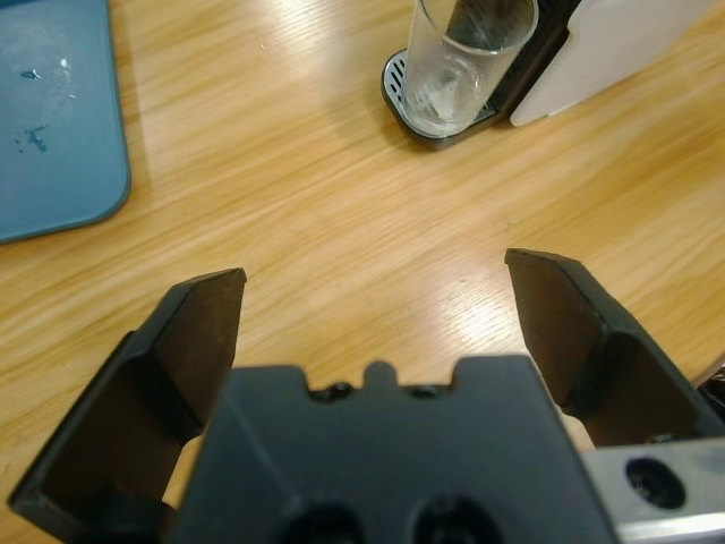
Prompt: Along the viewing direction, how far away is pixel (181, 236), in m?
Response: 0.261 m

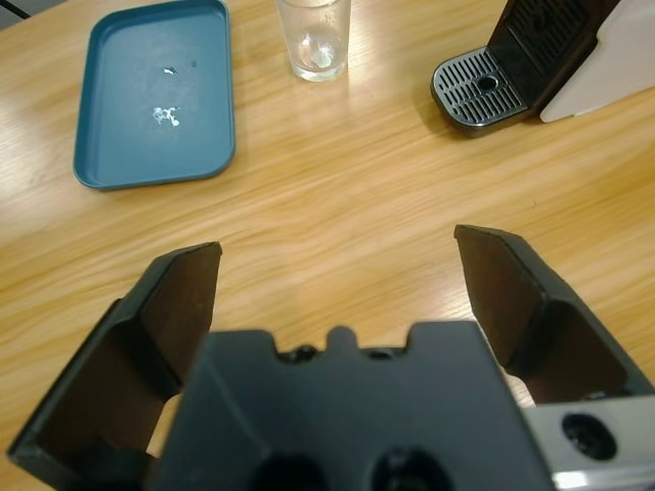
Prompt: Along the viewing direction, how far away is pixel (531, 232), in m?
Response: 0.292 m

